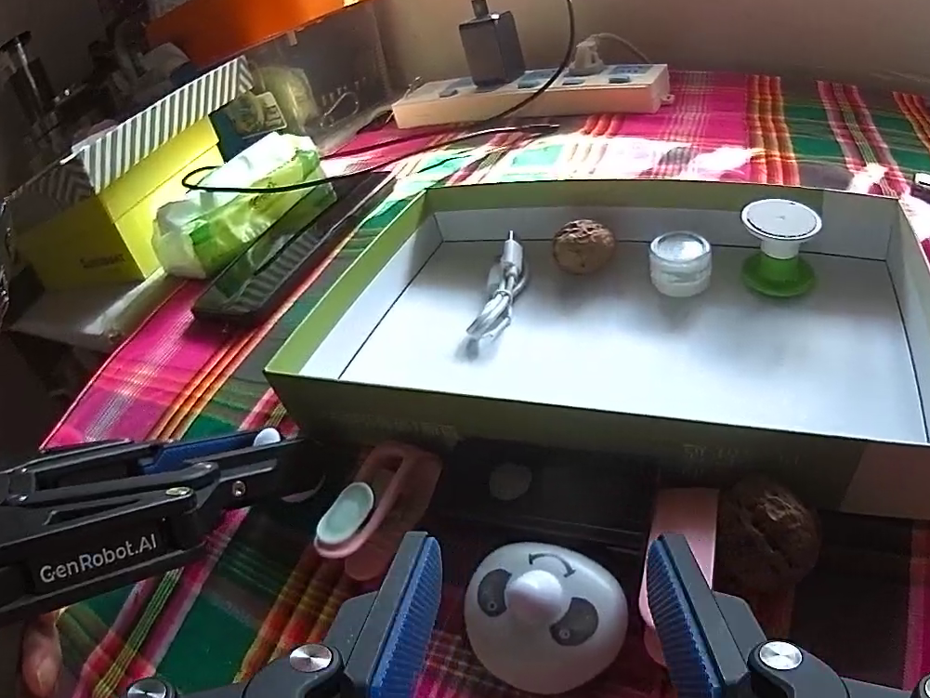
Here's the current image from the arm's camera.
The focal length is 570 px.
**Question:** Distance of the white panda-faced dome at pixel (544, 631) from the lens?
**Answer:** 13 centimetres

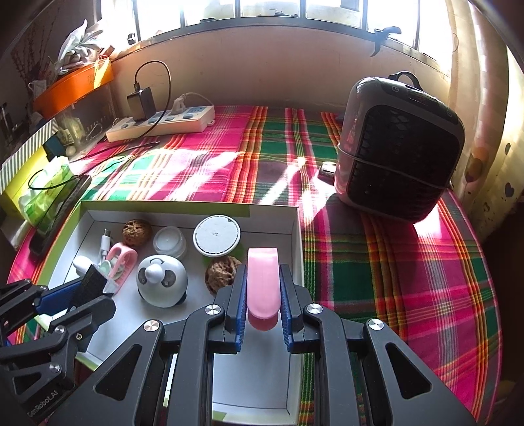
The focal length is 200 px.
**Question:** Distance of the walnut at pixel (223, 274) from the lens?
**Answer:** 12 centimetres

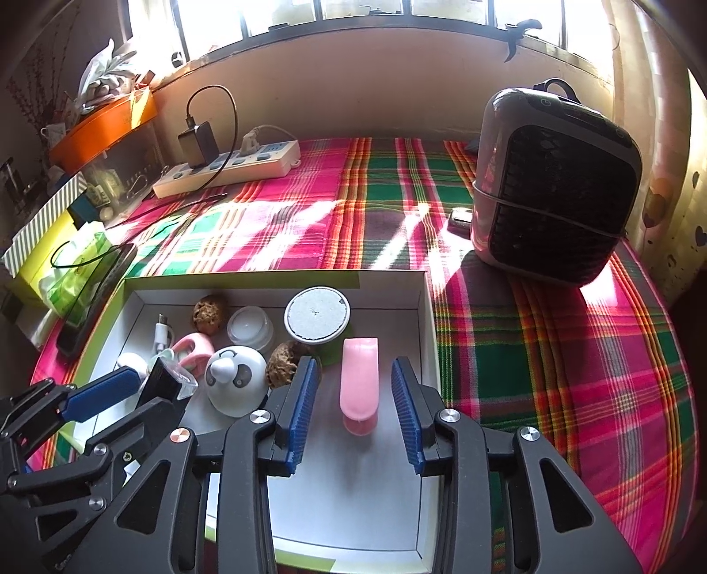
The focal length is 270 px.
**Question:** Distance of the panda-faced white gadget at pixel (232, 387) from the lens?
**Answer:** 13 centimetres

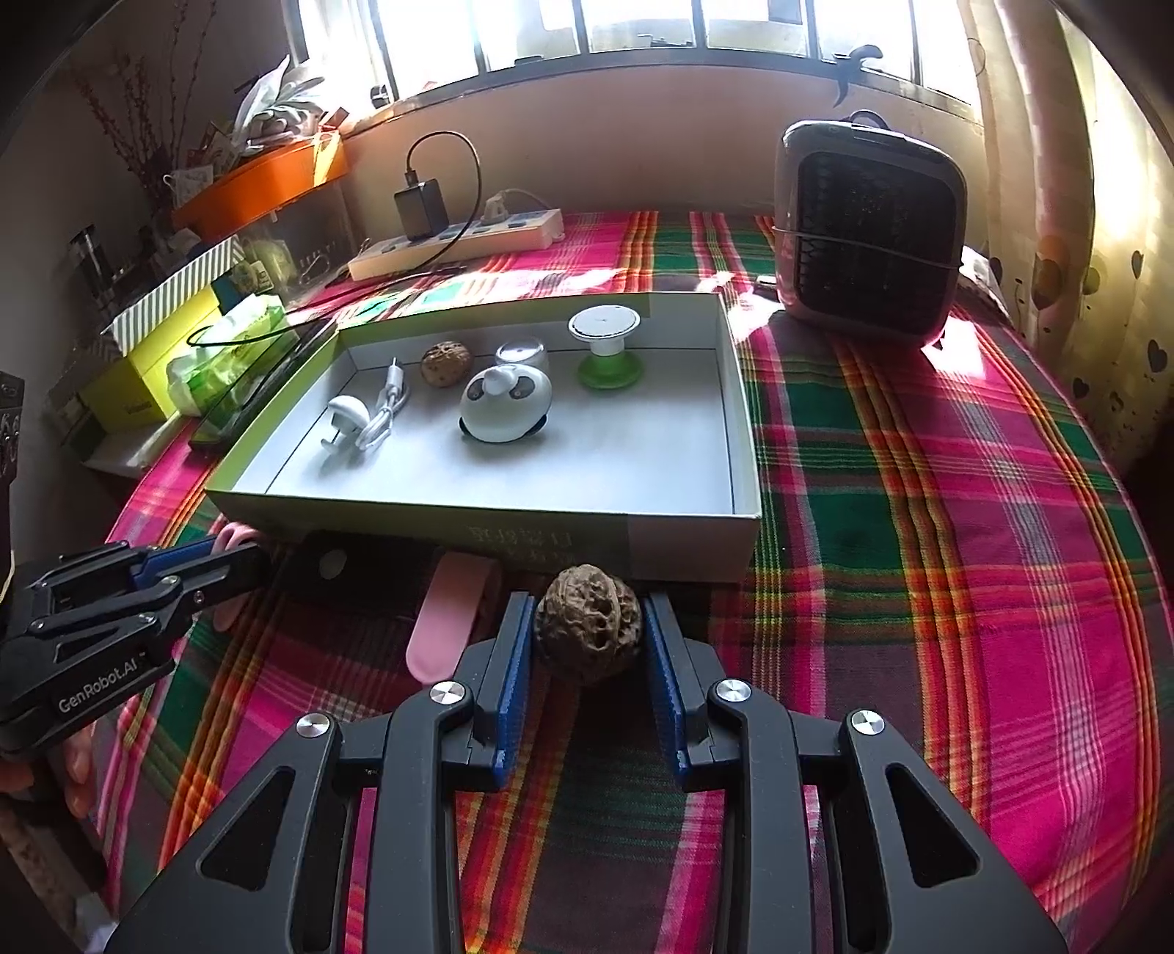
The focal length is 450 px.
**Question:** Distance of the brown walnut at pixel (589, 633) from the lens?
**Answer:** 10 centimetres

